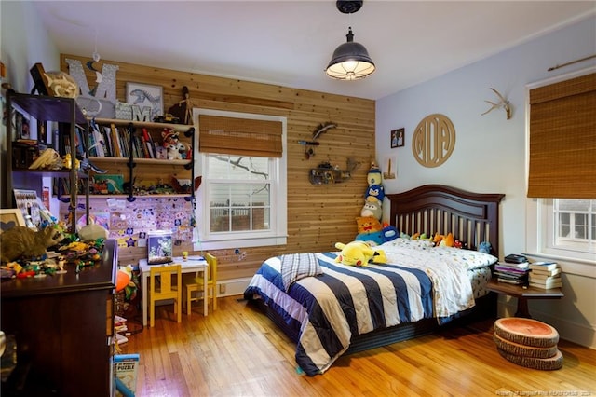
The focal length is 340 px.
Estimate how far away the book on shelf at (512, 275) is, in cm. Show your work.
Endpoints: (493, 274), (527, 276)
Real size ≈ 29.3 cm
Size in pixels = √((527 - 493)² + (276 - 274)²) = 34 px
Depth = focal length × real size / size in pixels = 340 × 29.3 / 34 = 293.0 cm
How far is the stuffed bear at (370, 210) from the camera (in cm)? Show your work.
Endpoints: (360, 211), (382, 211)
Real size ≈ 30.4 cm
Size in pixels = 382 - 360 = 22 px
Depth = focal length × real size / size in pixels = 340 × 30.4 / 22 = 469.8 cm
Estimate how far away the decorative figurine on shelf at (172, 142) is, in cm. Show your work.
Endpoints: (168, 128), (178, 160)
Real size ≈ 34.3 cm
Size in pixels = √((178 - 168)² + (160 - 128)²) = 34 px
Depth = focal length × real size / size in pixels = 340 × 34.3 / 34 = 343.0 cm
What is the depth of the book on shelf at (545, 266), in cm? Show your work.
Endpoints: (529, 265), (558, 266)
Real size ≈ 24.5 cm
Size in pixels = √((558 - 529)² + (266 - 265)²) = 29 px
Depth = focal length × real size / size in pixels = 340 × 24.5 / 29 = 287.2 cm
